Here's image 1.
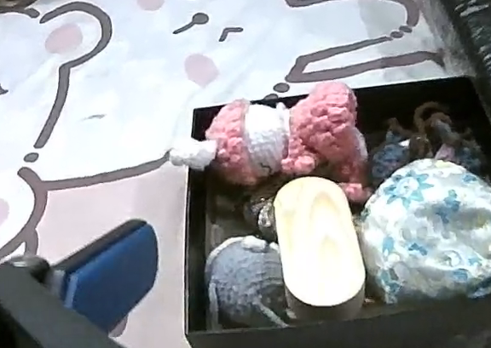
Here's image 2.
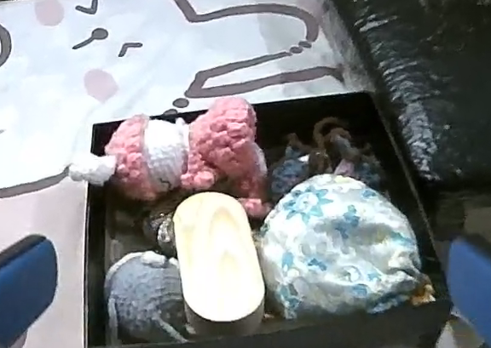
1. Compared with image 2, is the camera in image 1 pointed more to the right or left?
left
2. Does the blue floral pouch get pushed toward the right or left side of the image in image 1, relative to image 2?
right
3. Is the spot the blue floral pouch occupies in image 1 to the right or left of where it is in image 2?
right
